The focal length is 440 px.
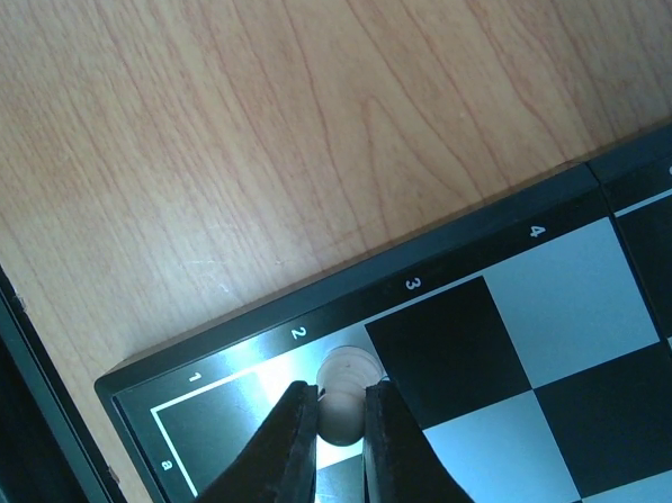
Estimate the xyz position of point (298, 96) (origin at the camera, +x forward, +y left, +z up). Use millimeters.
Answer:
(122, 10, 43)

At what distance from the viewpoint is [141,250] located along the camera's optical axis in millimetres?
133

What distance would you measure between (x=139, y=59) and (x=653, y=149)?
0.445 feet

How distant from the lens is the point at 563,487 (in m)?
0.110

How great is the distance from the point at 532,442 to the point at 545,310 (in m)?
0.034

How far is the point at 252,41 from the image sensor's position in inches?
4.77

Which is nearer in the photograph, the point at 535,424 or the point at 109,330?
the point at 535,424

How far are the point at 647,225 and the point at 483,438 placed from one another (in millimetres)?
65

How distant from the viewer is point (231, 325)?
117 mm

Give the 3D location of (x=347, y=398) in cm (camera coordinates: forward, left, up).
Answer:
(8.8, -0.2, -2.9)

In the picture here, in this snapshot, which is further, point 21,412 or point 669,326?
point 21,412

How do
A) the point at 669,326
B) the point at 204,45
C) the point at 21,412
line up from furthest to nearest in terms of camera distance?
the point at 21,412 → the point at 204,45 → the point at 669,326

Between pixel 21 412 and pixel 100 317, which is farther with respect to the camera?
pixel 21 412

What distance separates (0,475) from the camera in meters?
0.156

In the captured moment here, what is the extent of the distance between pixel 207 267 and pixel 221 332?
0.076 ft

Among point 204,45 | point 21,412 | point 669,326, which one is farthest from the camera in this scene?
point 21,412

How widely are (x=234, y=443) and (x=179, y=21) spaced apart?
118 millimetres

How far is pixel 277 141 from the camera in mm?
124

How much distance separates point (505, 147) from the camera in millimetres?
117

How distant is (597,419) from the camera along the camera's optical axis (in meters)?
0.107

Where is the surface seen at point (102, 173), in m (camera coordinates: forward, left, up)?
(0.131, 0.070, 0.023)

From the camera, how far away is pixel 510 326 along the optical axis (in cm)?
10.7
